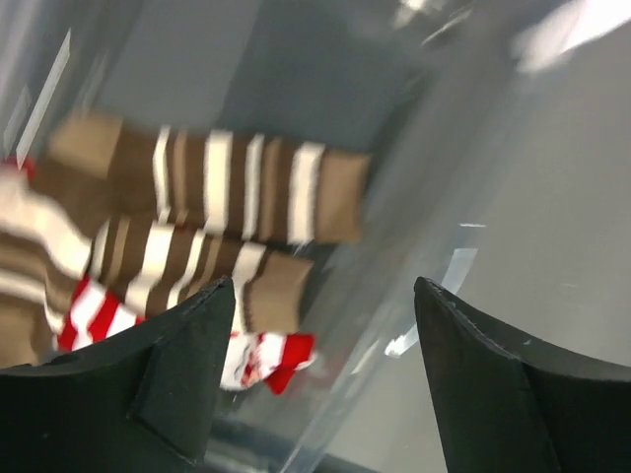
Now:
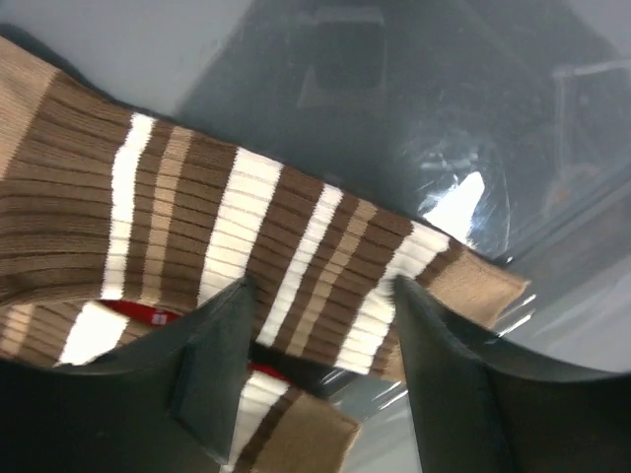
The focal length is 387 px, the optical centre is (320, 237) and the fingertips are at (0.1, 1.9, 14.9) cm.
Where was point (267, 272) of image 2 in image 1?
[238, 194]
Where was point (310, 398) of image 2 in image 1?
[278, 253]
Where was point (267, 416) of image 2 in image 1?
[258, 265]
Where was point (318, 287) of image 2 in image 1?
[267, 196]
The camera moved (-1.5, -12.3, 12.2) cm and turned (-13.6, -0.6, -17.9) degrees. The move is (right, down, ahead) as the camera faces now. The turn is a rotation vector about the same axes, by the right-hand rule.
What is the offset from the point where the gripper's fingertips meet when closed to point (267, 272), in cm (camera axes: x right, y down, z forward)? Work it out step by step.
Same point in image 1: (238, 194)
Lens distortion: small
With the camera's turn undone = (238, 194) rotated by (13.6, 0.6, 17.9) degrees = (270, 74)
Shift in y = 74 - 272 = -198 px
Pixels from centre = 74 - 237 = -163 px
Depth = (focal length × move down - pixels from centre × move ahead) / shift = (387 × (-12.3) - (-163) × 12.2) / (-198) = (-4760.1 - (-1988.6)) / (-198) = -2771.5 / (-198) = 14.0 cm
Right of the camera = (x - centre x) × depth / focal length = (267 - 320) × 14.0 / 387 = -1.9 cm
Down from the camera = (y - centre y) × depth / focal length = (272 - 237) × 14.0 / 387 = 1.3 cm
From the fingertips = (right, down, depth) - fingertips = (-1.9, 1.3, 14.0) - (0.1, 1.9, 14.9) = (-2.0, -0.6, -0.9) cm
Is that point where the fingertips would close? maybe
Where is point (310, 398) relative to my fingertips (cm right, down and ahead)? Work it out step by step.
Same point in image 1: (278, 253)
Lens distortion: small
With the camera's turn undone = (278, 253) rotated by (13.6, 0.6, 17.9) degrees = (293, 148)
Shift in y = 148 - 398 = -250 px
Pixels from centre = 148 - 237 = -89 px
Depth = (focal length × move down - pixels from centre × move ahead) / shift = (387 × (-12.3) - (-89) × 12.2) / (-250) = (-4760.1 - (-1085.8)) / (-250) = -3674.3 / (-250) = 14.7 cm
Right of the camera = (x - centre x) × depth / focal length = (310 - 320) × 14.7 / 387 = -0.4 cm
Down from the camera = (y - centre y) × depth / focal length = (398 - 237) × 14.7 / 387 = 6.1 cm
From the fingertips = (right, down, depth) - fingertips = (-0.4, 6.1, 14.7) - (0.1, 1.9, 14.9) = (-0.5, 4.2, -0.2) cm
Is that point where the fingertips would close? no
